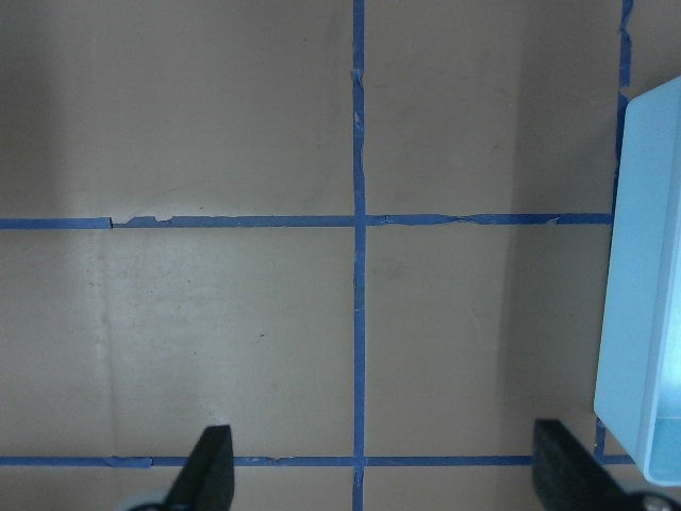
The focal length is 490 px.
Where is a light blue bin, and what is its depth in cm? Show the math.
Position in the image: (636, 404)
Opposite edges: (637, 98), (637, 465)
Apparent size = 465 - 98 = 367 px
Actual size: about 30.2 cm
Depth = focal length * actual size / apparent size = 490 * 30.2 / 367 = 40.3 cm
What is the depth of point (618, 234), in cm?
44.4
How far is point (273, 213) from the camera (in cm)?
45.6
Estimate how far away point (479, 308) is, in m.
0.466
